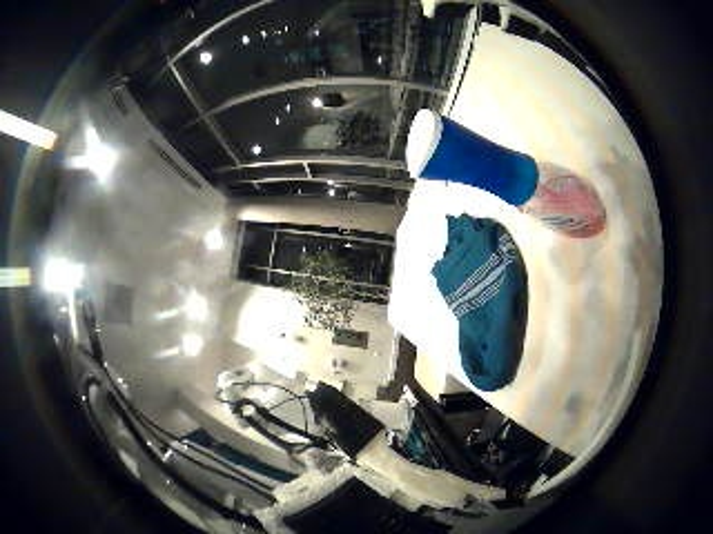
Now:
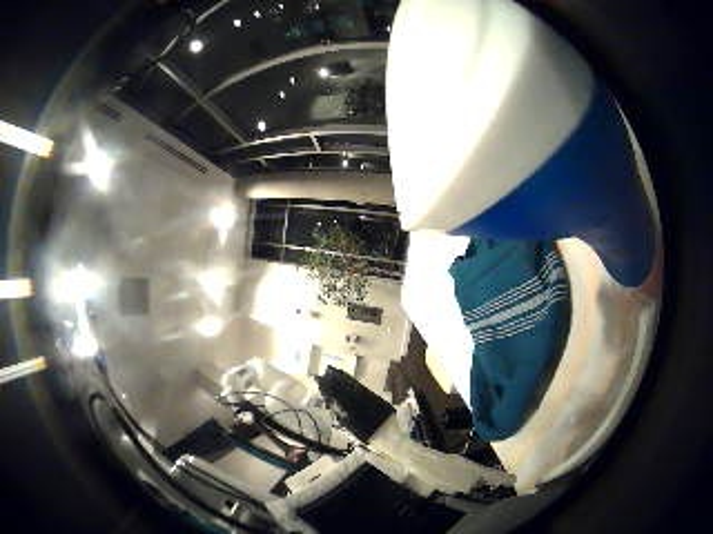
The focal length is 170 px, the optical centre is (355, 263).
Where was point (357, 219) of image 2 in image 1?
[342, 245]
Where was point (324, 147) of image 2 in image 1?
[314, 175]
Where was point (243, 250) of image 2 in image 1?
[230, 271]
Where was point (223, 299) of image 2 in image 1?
[207, 318]
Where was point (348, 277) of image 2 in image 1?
[335, 300]
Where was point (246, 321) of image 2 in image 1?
[228, 344]
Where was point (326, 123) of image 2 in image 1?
[317, 152]
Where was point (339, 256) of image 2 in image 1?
[326, 281]
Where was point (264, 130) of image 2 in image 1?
[259, 154]
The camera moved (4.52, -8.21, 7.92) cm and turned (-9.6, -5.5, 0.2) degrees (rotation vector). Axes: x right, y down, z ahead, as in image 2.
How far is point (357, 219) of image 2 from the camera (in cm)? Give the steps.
In image 1: (342, 245)
Lens distortion: small
Without the rotation = (342, 245) rotated by (9.6, 5.5, -0.2) degrees = (358, 215)
Disparity in y = 215 − 219 = -4 px, too small to triangulate
Depth ≈ 380.3 cm
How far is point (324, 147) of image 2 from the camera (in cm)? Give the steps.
In image 1: (314, 175)
Lens distortion: too large to triangulate
Depth ≈ 243.7 cm
